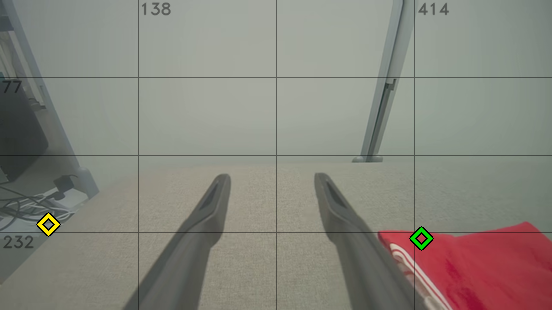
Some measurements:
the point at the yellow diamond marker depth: 804 mm
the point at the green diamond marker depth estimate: 214 mm
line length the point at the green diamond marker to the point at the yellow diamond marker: 1245 mm
